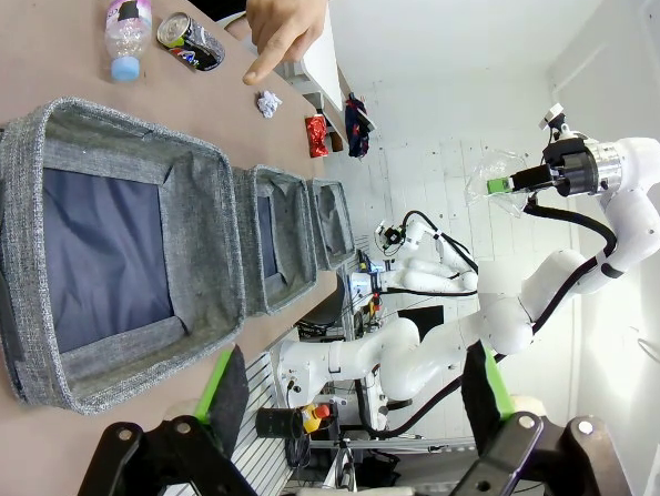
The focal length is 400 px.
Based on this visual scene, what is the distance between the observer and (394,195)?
3.856m

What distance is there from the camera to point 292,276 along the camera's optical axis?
32.21 inches

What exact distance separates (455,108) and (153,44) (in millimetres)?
3692

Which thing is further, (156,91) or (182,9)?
(182,9)

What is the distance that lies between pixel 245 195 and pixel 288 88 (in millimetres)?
575

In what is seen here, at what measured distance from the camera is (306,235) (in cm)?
81.6

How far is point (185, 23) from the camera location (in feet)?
1.480

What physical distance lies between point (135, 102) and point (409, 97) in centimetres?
374.5

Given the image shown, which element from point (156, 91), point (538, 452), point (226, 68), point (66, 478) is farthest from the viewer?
point (226, 68)

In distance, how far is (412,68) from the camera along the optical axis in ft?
11.573

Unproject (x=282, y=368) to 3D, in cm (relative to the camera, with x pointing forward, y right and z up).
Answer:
(107.9, -13.3, -33.5)

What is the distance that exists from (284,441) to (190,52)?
1.032 meters

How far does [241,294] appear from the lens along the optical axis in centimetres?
47.5

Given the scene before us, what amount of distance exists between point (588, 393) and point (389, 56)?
3580mm

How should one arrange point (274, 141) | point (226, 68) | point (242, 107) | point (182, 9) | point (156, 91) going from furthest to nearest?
point (274, 141) > point (242, 107) > point (226, 68) > point (182, 9) > point (156, 91)

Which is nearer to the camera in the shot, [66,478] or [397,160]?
[66,478]

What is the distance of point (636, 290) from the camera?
7.198 feet

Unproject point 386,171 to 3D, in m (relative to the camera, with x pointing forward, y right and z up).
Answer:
(3.872, 0.554, 0.750)

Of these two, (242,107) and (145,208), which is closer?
(145,208)

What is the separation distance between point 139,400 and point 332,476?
0.968m

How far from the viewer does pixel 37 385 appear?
223 mm

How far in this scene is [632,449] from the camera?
2018 mm

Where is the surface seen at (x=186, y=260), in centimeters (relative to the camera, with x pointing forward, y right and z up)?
(48.4, -18.0, -1.5)
